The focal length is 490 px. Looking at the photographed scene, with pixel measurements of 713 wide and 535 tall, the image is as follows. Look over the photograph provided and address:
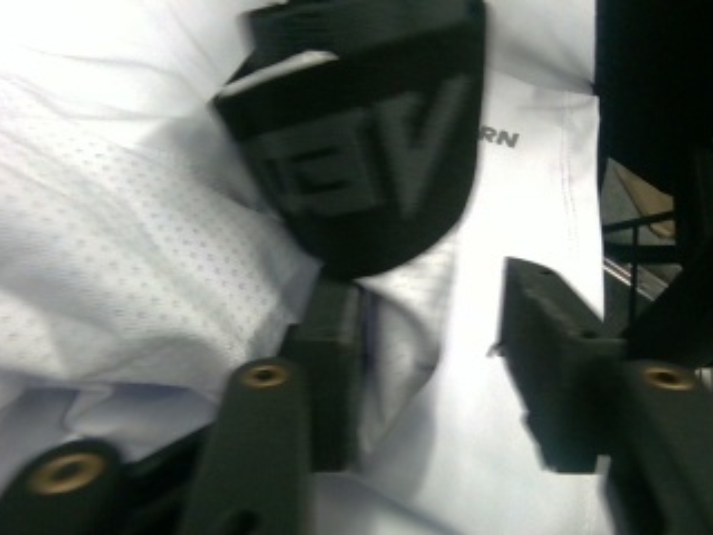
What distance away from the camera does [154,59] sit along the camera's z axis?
0.151 m

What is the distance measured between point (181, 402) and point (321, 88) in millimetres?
61

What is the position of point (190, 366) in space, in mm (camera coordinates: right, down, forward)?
(-25, 15, 77)

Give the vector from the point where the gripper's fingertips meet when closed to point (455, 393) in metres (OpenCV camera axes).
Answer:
(0.008, 0.026, 0.014)

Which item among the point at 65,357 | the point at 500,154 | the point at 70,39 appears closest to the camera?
the point at 65,357

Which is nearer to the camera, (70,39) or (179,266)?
(179,266)

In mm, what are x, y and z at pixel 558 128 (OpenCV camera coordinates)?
(91, -63, 213)

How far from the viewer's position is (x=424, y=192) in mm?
99

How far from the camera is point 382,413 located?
10.7 cm

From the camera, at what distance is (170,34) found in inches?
6.26

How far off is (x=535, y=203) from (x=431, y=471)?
110mm

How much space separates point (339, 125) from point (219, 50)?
97mm

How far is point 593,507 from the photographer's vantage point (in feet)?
0.401

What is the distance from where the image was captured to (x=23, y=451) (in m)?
0.079

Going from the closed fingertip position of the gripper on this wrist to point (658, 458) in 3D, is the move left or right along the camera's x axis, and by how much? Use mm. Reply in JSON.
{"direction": "right", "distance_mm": 18}

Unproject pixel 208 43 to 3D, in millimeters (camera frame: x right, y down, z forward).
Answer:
(-49, -74, 163)

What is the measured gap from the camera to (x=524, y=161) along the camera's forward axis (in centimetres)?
19.1

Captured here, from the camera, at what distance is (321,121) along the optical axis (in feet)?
0.292

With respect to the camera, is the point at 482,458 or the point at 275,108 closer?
the point at 275,108

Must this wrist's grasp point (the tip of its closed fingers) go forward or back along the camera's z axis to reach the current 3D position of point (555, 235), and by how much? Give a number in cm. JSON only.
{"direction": "forward", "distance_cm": 6.2}

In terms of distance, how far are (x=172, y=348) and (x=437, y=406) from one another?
2.70 inches

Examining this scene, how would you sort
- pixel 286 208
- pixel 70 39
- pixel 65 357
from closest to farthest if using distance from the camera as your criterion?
pixel 65 357 → pixel 286 208 → pixel 70 39

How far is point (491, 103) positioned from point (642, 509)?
0.590ft

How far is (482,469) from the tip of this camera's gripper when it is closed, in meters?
0.045

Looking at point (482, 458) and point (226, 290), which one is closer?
point (226, 290)

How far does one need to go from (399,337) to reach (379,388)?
0.038 feet

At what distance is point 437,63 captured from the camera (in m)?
0.088
